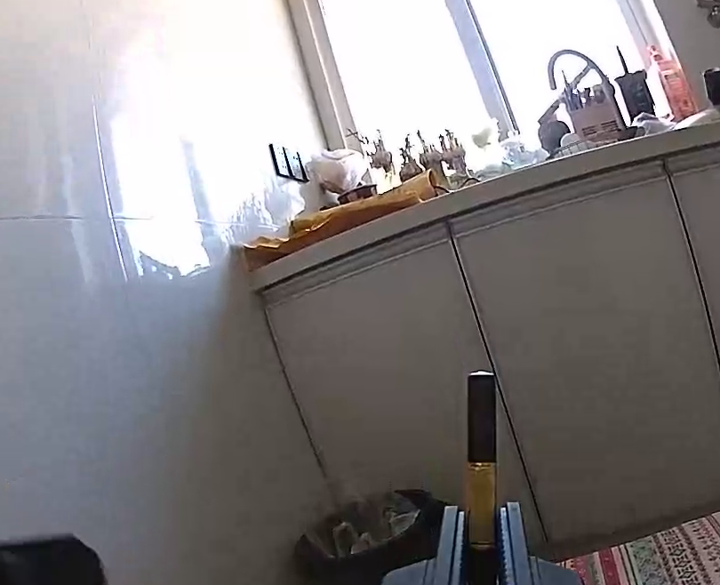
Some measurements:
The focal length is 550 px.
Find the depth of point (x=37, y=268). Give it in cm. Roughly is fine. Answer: 61 cm
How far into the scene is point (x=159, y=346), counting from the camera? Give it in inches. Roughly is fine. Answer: 31 in
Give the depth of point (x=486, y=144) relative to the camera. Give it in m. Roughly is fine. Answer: 1.55 m
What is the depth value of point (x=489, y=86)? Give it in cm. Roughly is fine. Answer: 158 cm
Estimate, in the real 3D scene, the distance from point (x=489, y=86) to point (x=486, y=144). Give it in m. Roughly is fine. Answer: 0.21 m
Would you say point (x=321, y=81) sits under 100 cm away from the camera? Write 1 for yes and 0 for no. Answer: 0
